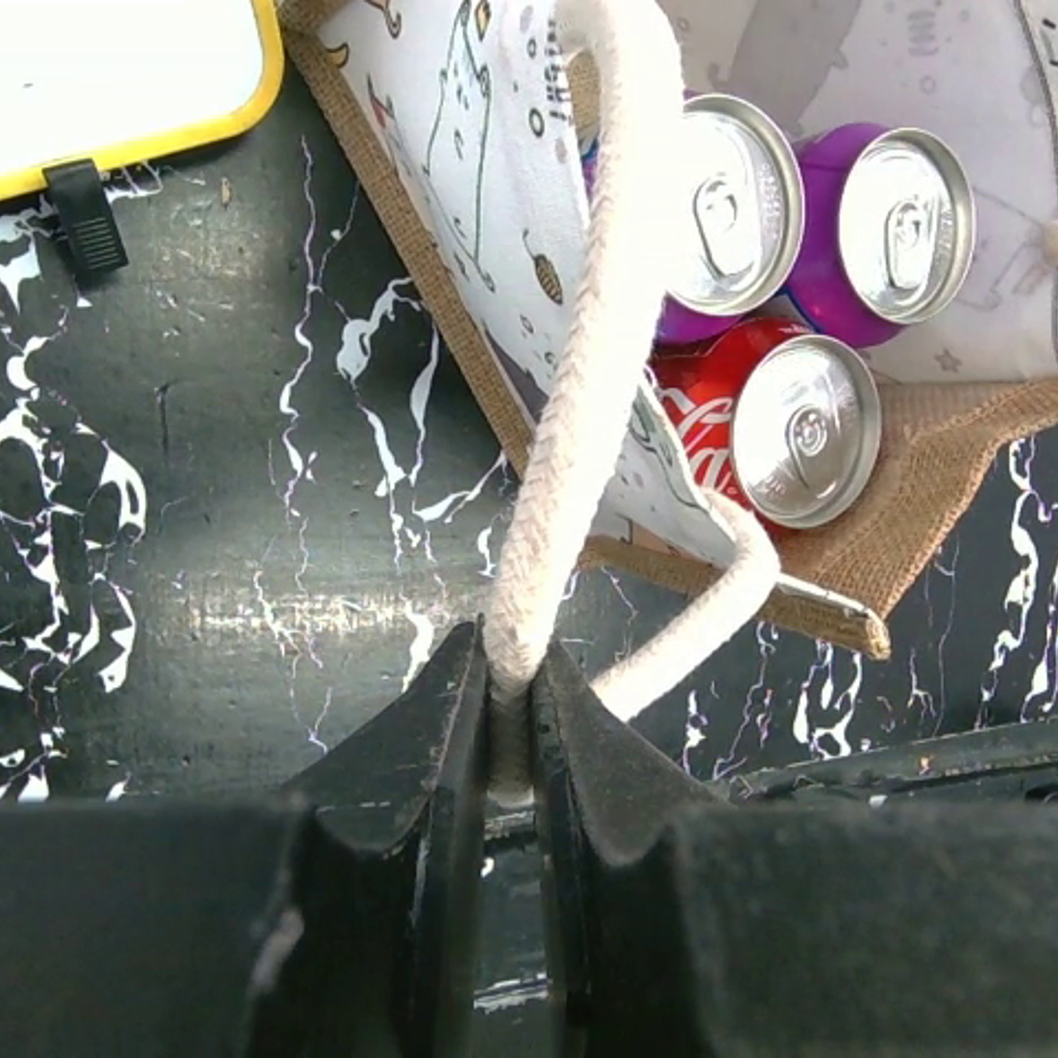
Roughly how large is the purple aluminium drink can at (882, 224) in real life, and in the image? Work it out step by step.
Physical size ≈ 5.8 cm
Edges: (871, 344), (891, 131)
Apparent size = √((891 - 871)² + (344 - 131)²) = 214 px
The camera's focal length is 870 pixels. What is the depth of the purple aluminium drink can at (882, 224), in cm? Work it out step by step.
Distance = focal length × physical size / apparent size = 870 × 5.8 / 214 = 23.6 cm
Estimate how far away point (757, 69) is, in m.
0.302
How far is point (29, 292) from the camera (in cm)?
25.4
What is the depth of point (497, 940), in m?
0.361
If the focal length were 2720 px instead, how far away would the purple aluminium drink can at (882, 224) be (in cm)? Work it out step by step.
Distance = focal length × physical size / apparent size = 2720 × 5.8 / 214 = 73.7 cm
